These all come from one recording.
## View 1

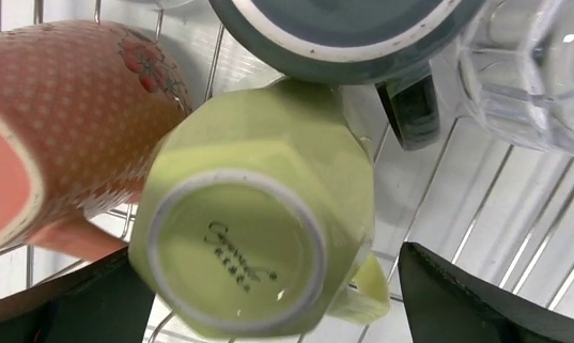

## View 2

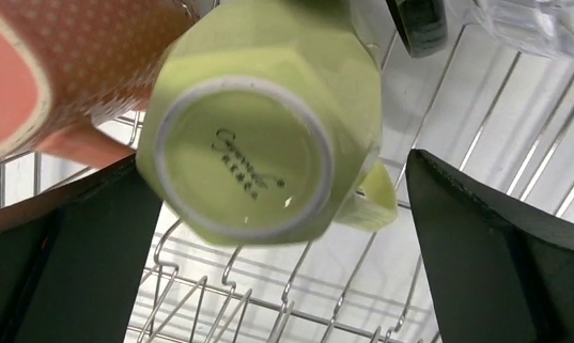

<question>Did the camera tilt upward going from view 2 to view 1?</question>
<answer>yes</answer>
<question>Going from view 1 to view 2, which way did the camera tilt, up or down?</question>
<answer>down</answer>
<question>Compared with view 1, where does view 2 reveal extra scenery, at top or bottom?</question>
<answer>bottom</answer>
